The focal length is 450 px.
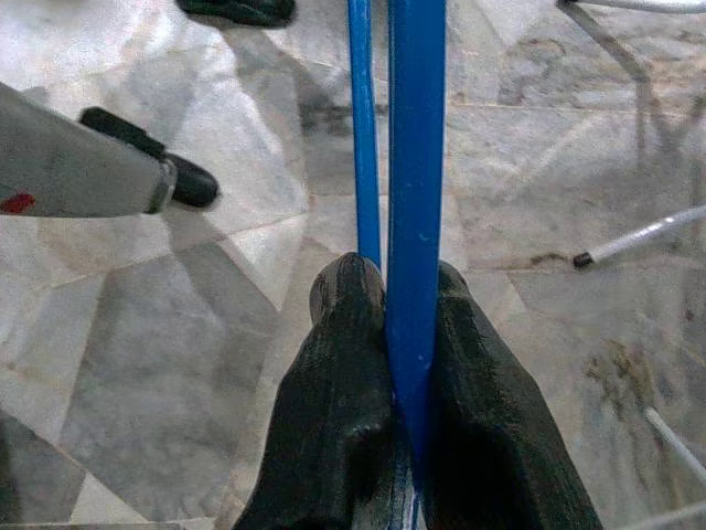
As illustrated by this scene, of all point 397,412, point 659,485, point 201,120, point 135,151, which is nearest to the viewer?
point 397,412

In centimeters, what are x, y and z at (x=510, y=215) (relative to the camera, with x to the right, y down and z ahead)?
(30.0, -8.8, 84.5)

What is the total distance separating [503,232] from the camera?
84.7 cm

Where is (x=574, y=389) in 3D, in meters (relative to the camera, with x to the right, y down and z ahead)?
(0.454, 0.258, 0.910)

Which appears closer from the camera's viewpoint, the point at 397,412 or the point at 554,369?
the point at 397,412

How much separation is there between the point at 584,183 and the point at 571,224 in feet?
0.27

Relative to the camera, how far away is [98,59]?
716 millimetres

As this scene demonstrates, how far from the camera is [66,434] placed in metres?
0.78

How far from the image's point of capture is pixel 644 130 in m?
0.86

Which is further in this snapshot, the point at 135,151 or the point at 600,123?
the point at 600,123

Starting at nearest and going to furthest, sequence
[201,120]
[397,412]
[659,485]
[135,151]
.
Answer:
1. [397,412]
2. [135,151]
3. [201,120]
4. [659,485]

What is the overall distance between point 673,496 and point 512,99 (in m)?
0.91

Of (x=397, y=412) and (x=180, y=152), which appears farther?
(x=180, y=152)

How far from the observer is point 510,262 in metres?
0.86

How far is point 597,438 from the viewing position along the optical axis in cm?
93.0

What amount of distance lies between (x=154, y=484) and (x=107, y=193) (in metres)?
0.67

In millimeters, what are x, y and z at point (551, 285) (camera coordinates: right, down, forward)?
(391, 45, 875)

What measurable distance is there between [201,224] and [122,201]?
1.252 feet

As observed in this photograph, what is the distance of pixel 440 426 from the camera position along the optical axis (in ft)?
0.20

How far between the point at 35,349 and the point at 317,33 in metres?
0.71

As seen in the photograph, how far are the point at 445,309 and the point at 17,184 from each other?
0.29 meters

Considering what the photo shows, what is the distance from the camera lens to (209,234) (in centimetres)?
76.3

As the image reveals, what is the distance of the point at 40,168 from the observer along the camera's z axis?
0.888 ft
